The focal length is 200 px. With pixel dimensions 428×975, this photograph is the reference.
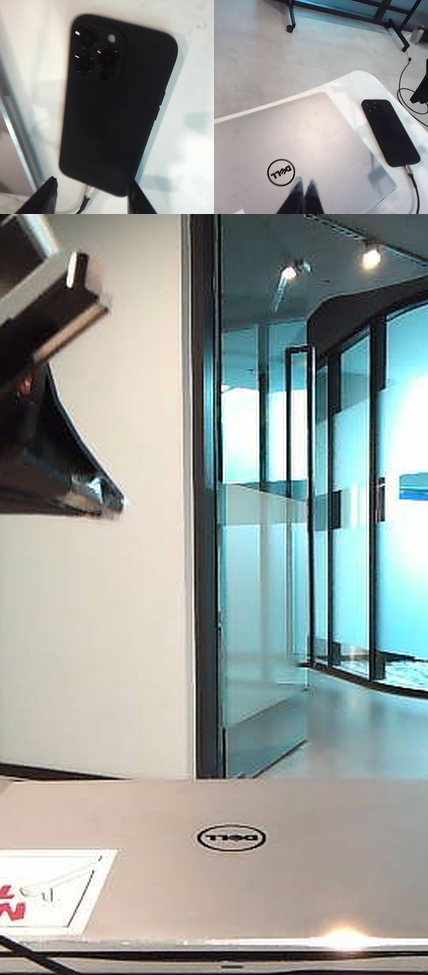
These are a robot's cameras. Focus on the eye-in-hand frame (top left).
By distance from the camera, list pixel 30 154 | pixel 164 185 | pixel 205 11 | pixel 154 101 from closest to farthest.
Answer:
pixel 205 11 → pixel 154 101 → pixel 164 185 → pixel 30 154

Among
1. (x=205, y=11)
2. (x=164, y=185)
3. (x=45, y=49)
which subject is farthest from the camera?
(x=164, y=185)

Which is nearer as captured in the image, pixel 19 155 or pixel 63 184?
pixel 19 155

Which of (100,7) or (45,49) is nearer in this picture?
(100,7)

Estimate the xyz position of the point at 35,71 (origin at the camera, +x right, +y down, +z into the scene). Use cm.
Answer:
(-6.8, -3.3, 19.3)

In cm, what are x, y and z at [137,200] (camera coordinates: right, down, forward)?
(1.2, 3.7, 7.9)

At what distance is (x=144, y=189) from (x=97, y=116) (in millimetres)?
97

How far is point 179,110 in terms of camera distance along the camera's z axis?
0.542 feet

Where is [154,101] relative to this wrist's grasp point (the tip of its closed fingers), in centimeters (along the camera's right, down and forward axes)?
(4.4, -4.1, 6.3)

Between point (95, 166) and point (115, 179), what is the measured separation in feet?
0.080

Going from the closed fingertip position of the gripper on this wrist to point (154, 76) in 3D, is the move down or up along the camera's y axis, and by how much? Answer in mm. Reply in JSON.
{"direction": "up", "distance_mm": 59}

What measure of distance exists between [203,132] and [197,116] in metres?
0.015

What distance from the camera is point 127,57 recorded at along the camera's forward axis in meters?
0.150

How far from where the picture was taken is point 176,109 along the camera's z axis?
16.6 centimetres

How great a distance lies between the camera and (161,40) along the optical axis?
138mm

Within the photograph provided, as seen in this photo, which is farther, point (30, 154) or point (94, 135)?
point (30, 154)

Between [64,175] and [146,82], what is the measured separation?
0.514 ft

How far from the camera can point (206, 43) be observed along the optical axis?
13.8cm

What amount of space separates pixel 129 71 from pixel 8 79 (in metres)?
0.119

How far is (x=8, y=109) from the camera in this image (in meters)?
0.198

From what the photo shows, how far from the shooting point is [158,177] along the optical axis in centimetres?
20.1

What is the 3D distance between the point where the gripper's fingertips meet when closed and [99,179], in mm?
124

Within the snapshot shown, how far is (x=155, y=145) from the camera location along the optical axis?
0.187 meters

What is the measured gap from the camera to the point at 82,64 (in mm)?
162

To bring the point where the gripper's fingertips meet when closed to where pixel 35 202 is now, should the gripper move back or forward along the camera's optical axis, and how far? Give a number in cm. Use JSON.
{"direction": "back", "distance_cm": 1.8}

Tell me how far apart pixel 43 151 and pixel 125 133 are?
0.107 meters

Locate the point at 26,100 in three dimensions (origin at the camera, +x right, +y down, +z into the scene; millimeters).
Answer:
(-83, -6, 211)
